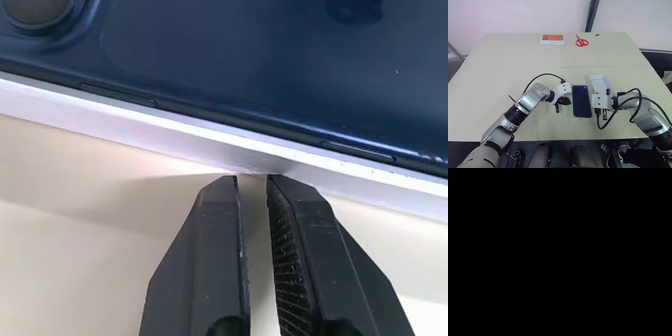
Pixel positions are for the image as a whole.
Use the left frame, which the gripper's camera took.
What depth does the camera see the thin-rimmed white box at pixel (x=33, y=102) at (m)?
It's about 0.091 m away.
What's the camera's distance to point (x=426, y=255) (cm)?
Close to 10.5 cm.
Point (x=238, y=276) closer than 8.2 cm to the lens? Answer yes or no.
Yes
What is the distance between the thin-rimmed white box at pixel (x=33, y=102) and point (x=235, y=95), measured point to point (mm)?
Just about 45 mm.
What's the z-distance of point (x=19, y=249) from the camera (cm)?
Looks like 9.5 cm.
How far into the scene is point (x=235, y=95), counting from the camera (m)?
It's 0.089 m away.
